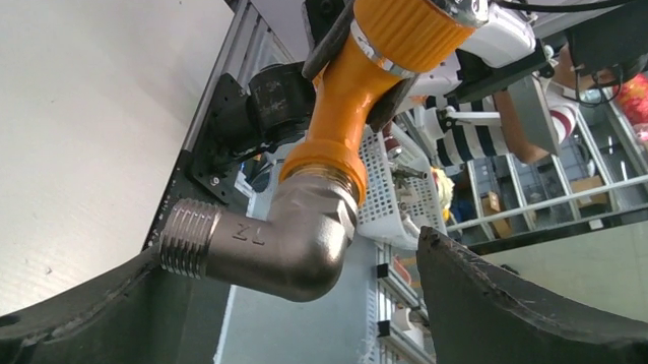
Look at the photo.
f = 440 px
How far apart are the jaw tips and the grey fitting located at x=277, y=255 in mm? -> 41 mm
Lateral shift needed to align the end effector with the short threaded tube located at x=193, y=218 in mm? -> Left by 28 mm
